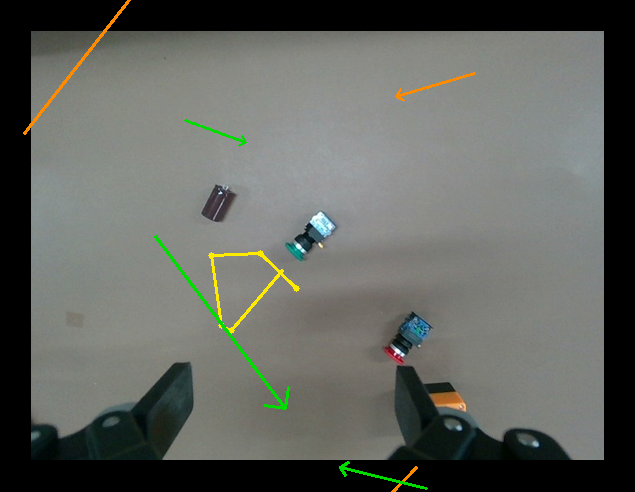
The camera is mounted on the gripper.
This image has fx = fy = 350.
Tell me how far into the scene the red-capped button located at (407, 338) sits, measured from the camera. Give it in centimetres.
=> The camera sees the red-capped button located at (407, 338) at a depth of 54 cm.
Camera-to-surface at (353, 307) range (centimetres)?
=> Judging by eye, the surface at (353, 307) is 56 cm from the camera.
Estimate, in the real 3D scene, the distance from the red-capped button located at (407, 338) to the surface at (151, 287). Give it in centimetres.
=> The 3D distance between the red-capped button located at (407, 338) and the surface at (151, 287) comes to 42 cm.
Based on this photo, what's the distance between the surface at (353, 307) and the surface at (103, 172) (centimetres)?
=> The surface at (353, 307) and the surface at (103, 172) are 45 cm apart.
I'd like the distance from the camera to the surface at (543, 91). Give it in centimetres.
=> In this image, the depth of the surface at (543, 91) is roughly 51 cm.
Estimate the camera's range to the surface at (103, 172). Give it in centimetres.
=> In camera coordinates, the surface at (103, 172) has a depth of 55 cm.
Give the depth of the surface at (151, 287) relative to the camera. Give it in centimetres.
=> Along the camera's viewing axis, the surface at (151, 287) is 57 cm out.
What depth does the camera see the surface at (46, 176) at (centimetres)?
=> The scene depth at the surface at (46, 176) is 55 cm.
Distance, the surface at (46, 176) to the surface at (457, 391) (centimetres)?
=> The surface at (457, 391) lies at a distance from the surface at (46, 176) of about 76 cm.
